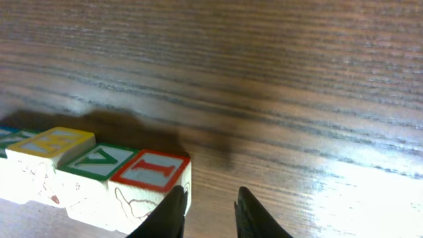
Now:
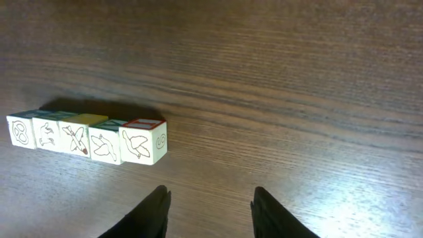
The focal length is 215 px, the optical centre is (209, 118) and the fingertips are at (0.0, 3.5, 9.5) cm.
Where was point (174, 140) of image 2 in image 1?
[203, 184]
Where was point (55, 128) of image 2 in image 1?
[1, 160]
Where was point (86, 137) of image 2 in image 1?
[54, 179]
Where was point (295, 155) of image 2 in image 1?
out of view
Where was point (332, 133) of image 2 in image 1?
out of view
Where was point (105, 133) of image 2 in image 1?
[85, 184]
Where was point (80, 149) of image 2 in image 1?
[47, 195]
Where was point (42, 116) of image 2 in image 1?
out of view
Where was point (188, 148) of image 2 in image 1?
[226, 198]
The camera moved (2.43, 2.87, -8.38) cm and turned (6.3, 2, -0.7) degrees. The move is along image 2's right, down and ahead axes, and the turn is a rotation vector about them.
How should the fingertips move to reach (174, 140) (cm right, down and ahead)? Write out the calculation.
Match in image 1: (203, 184)
Lens distortion: small
With the camera's turn undone = (203, 184) rotated by (-6.3, -2, 0.7) degrees = (194, 211)
Shift in y = 211 - 140 = 71 px
Pixels from centre = 211 - 118 = 93 px
Depth = (focal length × move down - pixels from centre × move ahead) / shift = (215 × 2.87 - 93 × (-8.38)) / 71 = (617.05 - (-779.34)) / 71 = 1396.39 / 71 = 19.7 cm
Right of the camera = (x - centre x) × depth / focal length = (174 - 209) × 19.7 / 215 = -3.2 cm
Down from the camera = (y - centre y) × depth / focal length = (140 - 118) × 19.7 / 215 = 2.0 cm
Offset = (right, down, depth) - fingertips = (-3.2, 2.0, 19.7) - (0.0, 3.5, 9.5) = (-3.2, -1.5, 10.2) cm
Between the fingers? no
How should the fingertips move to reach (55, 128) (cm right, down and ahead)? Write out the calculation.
Match in image 1: (1, 160)
Lens distortion: small
With the camera's turn undone = (1, 160) rotated by (-6.3, -2, 0.7) degrees = (-21, 184)
Shift in x = -21 - 55 = -76 px
Pixels from centre = -21 - 209 = -230 px
Depth = (focal length × move right - pixels from centre × move ahead) / shift = (215 × 2.43 - (-230) × (-8.38)) / (-76) = (522.45 - 1927.4) / (-76) = -1404.95 / (-76) = 18.5 cm
Right of the camera ≈ -13.4 cm
Down from the camera ≈ 0.9 cm
Offset = (right, down, depth) - fingertips = (-13.4, 0.9, 18.5) - (0.0, 3.5, 9.5) = (-13.4, -2.6, 9.0) cm
Between the fingers? no
